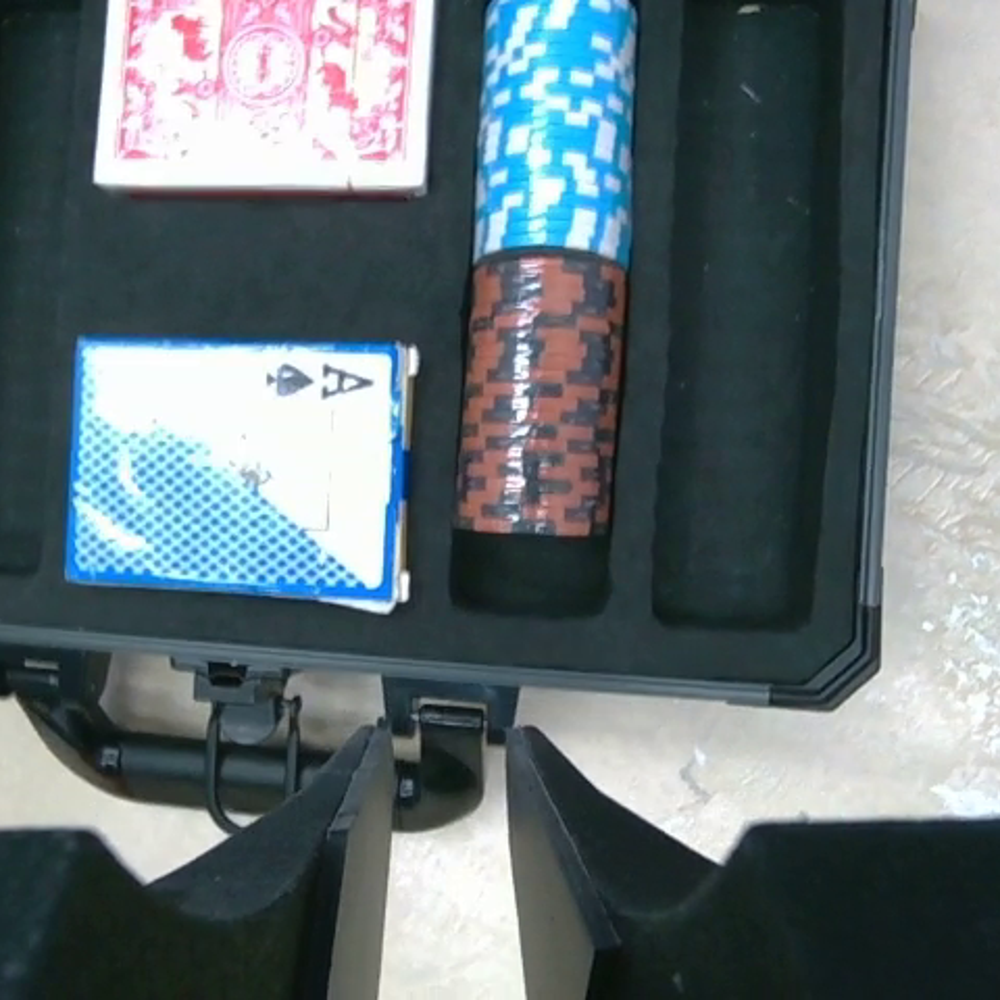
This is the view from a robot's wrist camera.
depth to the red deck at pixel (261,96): 24 cm
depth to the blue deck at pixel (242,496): 23 cm
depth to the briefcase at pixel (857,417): 23 cm
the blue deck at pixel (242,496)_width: 9 cm
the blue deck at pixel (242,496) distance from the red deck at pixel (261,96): 11 cm
